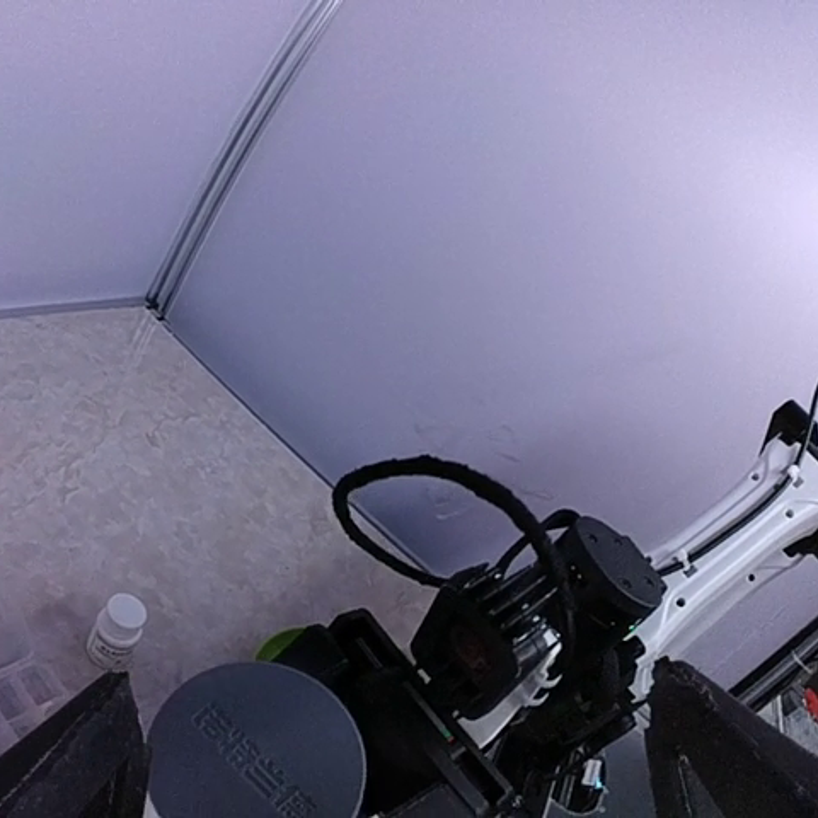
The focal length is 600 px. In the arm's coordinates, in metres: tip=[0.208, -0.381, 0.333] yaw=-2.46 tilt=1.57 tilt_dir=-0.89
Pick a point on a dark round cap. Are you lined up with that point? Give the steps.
Dark round cap: at (251, 740)
Where the gripper would land, going straight down: (288, 796)
Gap right in the picture ≈ -0.011 m
Gap up in the picture ≈ 0.012 m
Picture right, in the arm's axes = (cos(yaw), sin(yaw)) = (cos(-2.46), sin(-2.46)) = (-0.777, -0.630)
Picture up, in the arm's axes = (-sin(yaw), cos(yaw)) = (0.630, -0.777)
Move = gap right × picture right + gap up × picture up = -0.011 × (-0.777, -0.630) + 0.012 × (0.630, -0.777) = (0.016, -0.002) m
Goal = tip + move = (0.208, -0.381) + (0.016, -0.002) = (0.224, -0.383) m
Distance to move = √(0.016² + (-0.002)²) = 0.016 m
Lined up (within 0.02 m)? 0.016 < 0.02, so yes
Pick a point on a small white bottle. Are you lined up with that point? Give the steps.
Small white bottle: at (118, 629)
Where the gripper would land, going straight down: (288, 796)
Gap right in the picture ≈ -0.045 m
Gap up in the picture ≈ 0.197 m
Picture right, in the arm's axes = (cos(yaw), sin(yaw)) = (cos(-2.46), sin(-2.46)) = (-0.777, -0.630)
Picture up, in the arm's axes = (-sin(yaw), cos(yaw)) = (0.630, -0.777)
Move = gap right × picture right + gap up × picture up = -0.045 × (-0.777, -0.630) + 0.197 × (0.630, -0.777) = (0.159, -0.125) m
Goal = tip + move = (0.208, -0.381) + (0.159, -0.125) = (0.367, -0.506) m
Distance to move = √(0.159² + (-0.125)²) = 0.202 m
Lined up (within 0.02 m)? 0.202 ≥ 0.02, so no
